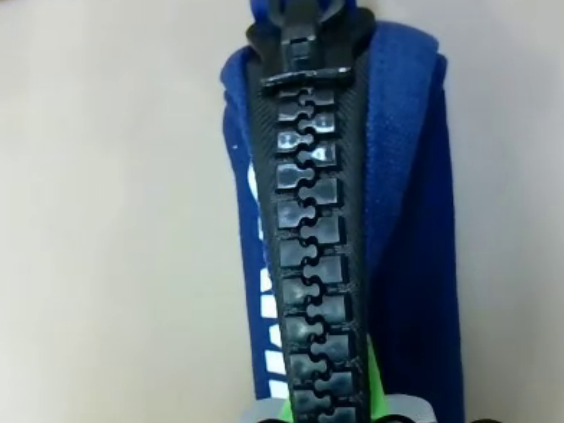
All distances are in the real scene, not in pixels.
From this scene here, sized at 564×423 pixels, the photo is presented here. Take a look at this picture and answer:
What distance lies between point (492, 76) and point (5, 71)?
0.216m

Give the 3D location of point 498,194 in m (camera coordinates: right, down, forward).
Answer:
(0.082, -0.007, 0.187)

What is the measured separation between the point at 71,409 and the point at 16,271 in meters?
0.067

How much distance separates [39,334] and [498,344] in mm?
196

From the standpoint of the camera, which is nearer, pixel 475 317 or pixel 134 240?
pixel 475 317

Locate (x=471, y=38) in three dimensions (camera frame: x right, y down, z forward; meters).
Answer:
(0.073, -0.069, 0.189)

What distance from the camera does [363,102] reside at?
10.8 cm

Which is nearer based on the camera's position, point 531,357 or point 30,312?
point 531,357

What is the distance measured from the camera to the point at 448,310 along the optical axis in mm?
150

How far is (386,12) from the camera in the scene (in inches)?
7.66

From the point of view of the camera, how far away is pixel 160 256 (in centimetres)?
20.6

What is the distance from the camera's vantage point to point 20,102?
218mm

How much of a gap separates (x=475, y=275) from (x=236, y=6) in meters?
0.142

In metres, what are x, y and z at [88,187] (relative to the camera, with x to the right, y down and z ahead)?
(-0.082, -0.011, 0.212)

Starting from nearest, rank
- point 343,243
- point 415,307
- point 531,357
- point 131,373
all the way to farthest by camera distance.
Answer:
point 343,243 < point 415,307 < point 531,357 < point 131,373

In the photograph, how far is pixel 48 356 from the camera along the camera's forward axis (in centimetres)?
21.4

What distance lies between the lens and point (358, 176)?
0.338 ft

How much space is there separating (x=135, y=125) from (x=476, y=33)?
5.59 inches

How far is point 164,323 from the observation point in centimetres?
20.6

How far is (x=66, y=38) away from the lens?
0.707 ft

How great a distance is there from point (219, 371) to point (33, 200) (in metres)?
0.111

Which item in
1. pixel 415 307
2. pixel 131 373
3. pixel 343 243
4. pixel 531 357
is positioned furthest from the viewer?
pixel 131 373

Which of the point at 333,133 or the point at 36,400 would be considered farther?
the point at 36,400
